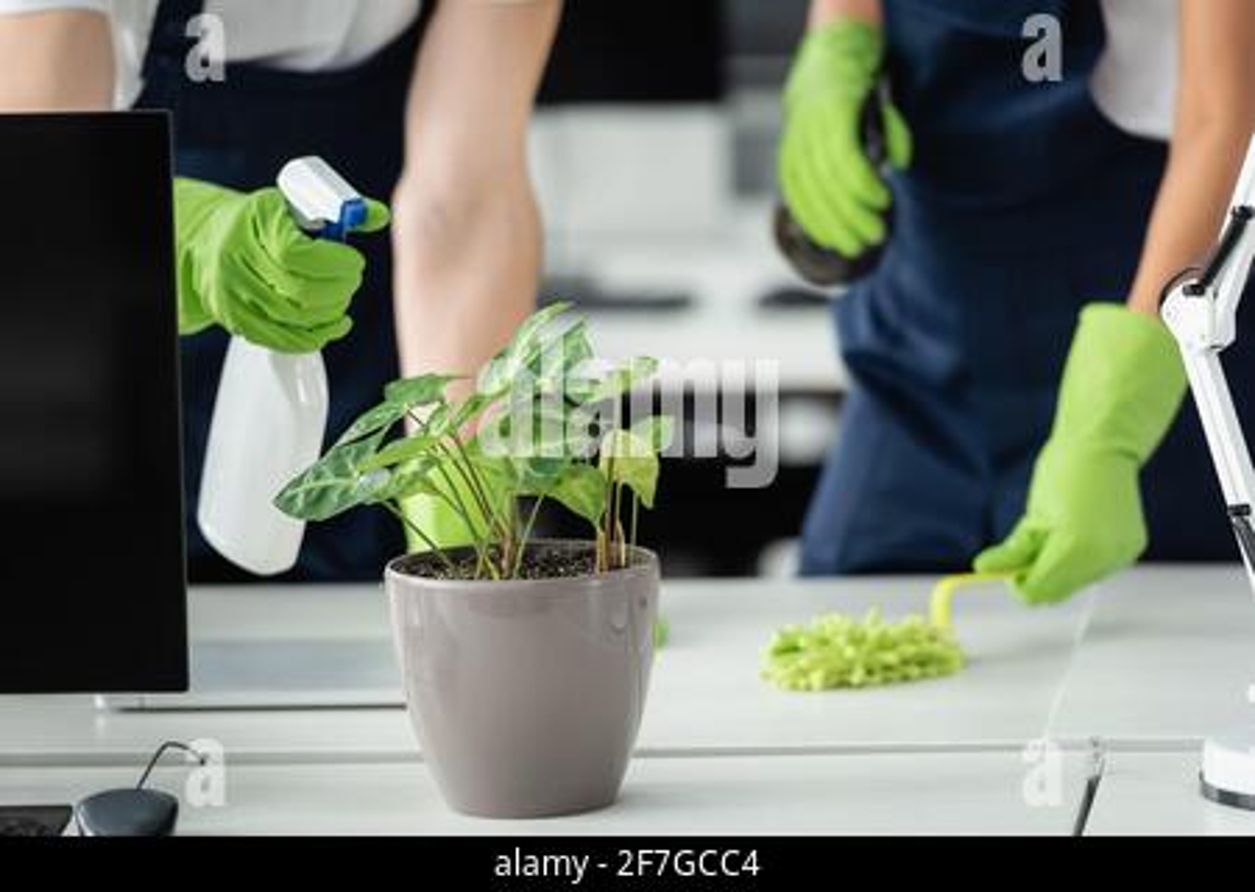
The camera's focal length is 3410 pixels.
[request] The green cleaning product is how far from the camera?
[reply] 2.20 meters.
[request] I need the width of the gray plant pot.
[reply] 0.14 meters.
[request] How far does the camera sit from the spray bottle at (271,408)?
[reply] 2.18 meters.
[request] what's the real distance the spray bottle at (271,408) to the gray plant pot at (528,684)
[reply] 0.39 meters.
